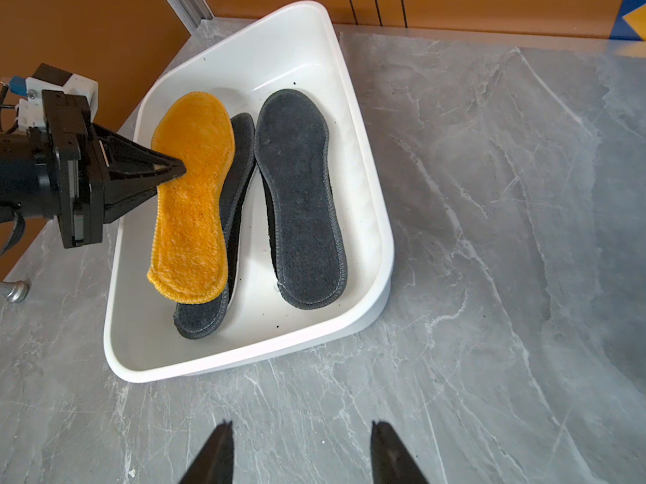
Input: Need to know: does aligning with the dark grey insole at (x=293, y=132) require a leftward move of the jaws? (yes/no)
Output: Yes
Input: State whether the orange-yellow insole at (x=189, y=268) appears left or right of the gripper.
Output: Left
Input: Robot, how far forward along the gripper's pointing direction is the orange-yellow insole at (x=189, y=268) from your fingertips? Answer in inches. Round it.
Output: About 7 inches
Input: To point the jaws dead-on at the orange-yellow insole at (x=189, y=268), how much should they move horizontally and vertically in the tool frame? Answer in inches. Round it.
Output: Left by 4 inches and down by 2 inches
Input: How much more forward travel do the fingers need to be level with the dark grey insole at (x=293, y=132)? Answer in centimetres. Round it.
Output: About 32 centimetres
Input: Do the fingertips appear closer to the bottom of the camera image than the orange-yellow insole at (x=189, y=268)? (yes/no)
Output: Yes
